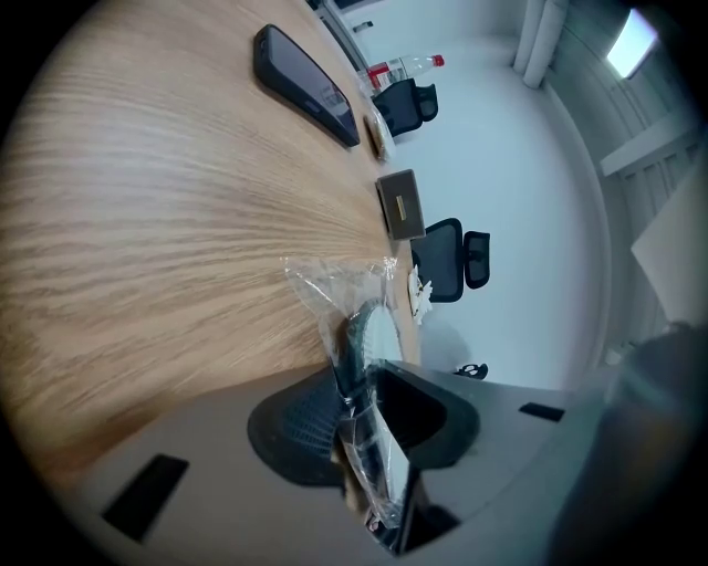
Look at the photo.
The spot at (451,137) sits 111 cm from the camera.
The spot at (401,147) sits 129 cm from the camera.
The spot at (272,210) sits 8 cm from the camera.
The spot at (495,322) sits 121 cm from the camera.
